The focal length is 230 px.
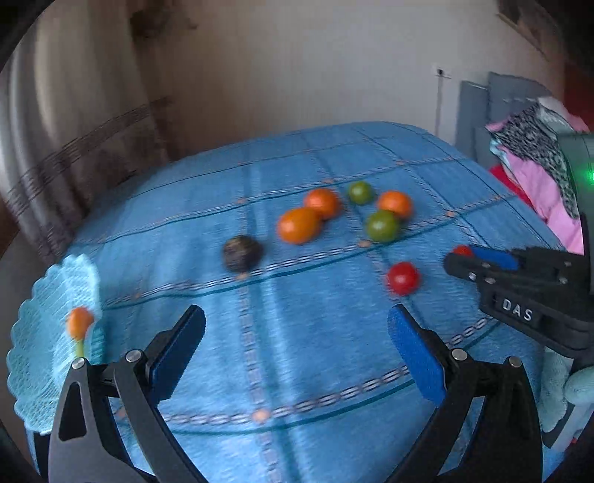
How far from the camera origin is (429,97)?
99.4 centimetres

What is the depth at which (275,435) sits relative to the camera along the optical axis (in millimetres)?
111

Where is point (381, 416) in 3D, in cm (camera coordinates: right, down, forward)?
(5.7, 11.4, 11.1)

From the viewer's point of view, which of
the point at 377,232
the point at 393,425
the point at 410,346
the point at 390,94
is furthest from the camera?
the point at 390,94

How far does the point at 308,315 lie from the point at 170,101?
1.17 meters

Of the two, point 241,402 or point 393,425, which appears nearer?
point 393,425

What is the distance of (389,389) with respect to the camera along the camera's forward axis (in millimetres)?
124

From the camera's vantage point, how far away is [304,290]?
194 millimetres

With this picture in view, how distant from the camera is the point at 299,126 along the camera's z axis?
1.07 metres

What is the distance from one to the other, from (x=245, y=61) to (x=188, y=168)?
2.614 feet

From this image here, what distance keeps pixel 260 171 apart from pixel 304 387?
31.7 cm

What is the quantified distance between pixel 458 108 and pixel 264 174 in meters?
1.54

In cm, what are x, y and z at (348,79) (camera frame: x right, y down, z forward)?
(27.5, -83.8, 92.6)

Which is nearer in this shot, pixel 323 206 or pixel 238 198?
pixel 323 206

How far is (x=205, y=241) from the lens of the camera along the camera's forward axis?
252 millimetres

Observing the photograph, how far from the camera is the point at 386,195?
0.746 feet

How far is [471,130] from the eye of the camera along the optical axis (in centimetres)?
101.5

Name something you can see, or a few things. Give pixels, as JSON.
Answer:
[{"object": "blue scalloped basket", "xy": [48, 297]}]
